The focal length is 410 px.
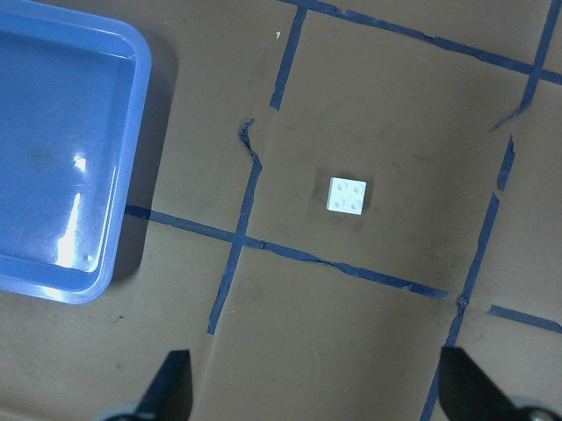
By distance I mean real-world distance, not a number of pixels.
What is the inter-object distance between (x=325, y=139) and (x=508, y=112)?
0.182 meters

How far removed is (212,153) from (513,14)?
1.056ft

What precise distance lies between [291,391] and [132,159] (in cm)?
27.9

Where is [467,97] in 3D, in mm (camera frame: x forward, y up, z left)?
(396, 108, -177)

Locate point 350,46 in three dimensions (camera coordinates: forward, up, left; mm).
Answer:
(391, 156, -62)

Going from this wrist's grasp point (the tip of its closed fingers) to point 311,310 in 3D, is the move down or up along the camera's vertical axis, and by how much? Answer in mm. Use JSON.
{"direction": "down", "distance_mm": 45}

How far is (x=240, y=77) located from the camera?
15.46 inches

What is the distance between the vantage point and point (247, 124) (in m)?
0.396

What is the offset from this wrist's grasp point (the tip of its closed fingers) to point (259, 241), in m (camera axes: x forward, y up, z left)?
(0.245, 0.026, 0.038)

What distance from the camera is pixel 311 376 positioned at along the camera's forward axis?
416 millimetres

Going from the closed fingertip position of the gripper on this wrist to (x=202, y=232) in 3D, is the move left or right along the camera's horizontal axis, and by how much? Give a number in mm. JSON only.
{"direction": "left", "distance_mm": 94}

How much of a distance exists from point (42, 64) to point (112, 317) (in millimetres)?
257

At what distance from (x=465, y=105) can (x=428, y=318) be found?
0.216 meters

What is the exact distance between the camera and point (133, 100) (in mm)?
363

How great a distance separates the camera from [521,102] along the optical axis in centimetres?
39.7

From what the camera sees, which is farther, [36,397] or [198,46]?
[36,397]

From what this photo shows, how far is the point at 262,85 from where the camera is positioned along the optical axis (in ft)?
1.291

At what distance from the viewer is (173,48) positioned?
15.36 inches

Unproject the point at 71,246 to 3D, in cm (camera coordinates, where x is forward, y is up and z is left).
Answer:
(40.3, -3.8, 21.4)

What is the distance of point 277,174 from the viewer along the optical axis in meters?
0.400

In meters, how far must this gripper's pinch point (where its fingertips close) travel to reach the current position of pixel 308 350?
0.268

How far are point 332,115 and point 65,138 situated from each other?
0.859 ft

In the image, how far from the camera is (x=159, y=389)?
11.6 cm
